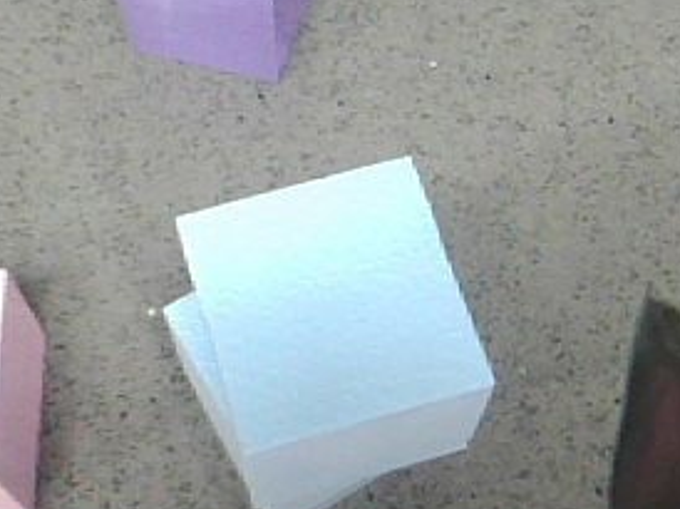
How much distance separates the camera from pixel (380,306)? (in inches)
11.0 in
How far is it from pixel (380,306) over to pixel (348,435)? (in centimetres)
2.9 cm
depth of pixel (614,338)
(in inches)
16.0 in
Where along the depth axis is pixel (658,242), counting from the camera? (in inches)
16.6 in
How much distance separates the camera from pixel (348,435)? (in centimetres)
27.7 cm
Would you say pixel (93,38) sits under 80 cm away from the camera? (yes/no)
Yes
